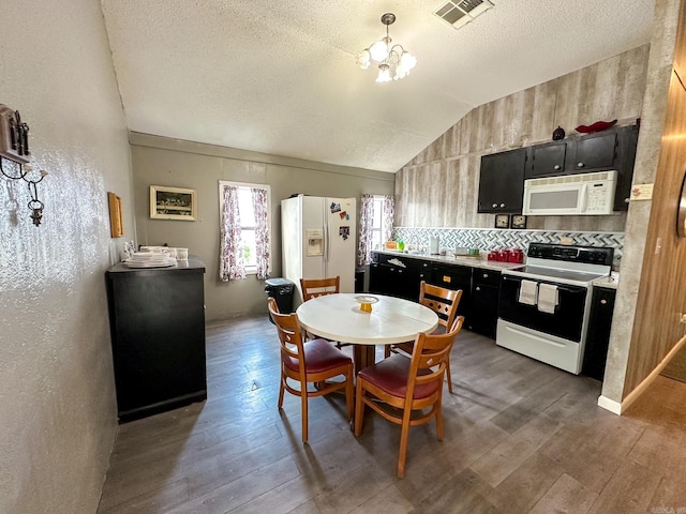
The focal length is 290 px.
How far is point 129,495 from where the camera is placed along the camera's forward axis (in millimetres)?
1507

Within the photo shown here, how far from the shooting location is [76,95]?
146 cm

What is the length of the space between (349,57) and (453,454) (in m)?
3.58

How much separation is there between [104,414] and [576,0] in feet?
14.8

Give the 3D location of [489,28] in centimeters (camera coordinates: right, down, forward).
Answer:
(134, -210, 265)

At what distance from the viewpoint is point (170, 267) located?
219cm

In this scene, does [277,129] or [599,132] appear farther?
[277,129]

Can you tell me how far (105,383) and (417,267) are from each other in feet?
12.4

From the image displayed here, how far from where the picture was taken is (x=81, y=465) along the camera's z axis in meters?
1.24

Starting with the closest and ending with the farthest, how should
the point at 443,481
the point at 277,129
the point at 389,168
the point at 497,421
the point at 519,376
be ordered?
the point at 443,481 → the point at 497,421 → the point at 519,376 → the point at 277,129 → the point at 389,168

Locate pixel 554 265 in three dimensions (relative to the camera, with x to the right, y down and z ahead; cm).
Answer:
(247, 9, 336)

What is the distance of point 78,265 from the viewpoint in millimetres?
1381

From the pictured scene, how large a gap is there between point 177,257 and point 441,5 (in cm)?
309

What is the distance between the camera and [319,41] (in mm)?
2738

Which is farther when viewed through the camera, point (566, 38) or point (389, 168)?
point (389, 168)

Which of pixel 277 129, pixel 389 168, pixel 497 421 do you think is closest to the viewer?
pixel 497 421

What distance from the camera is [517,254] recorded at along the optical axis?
148 inches

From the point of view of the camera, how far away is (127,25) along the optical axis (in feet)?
7.59

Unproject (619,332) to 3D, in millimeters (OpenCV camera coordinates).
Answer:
(2095, 573, 2189)

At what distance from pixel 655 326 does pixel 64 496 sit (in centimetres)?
407

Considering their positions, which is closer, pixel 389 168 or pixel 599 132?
pixel 599 132

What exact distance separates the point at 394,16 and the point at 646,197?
239 centimetres

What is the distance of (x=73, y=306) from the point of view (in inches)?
50.1
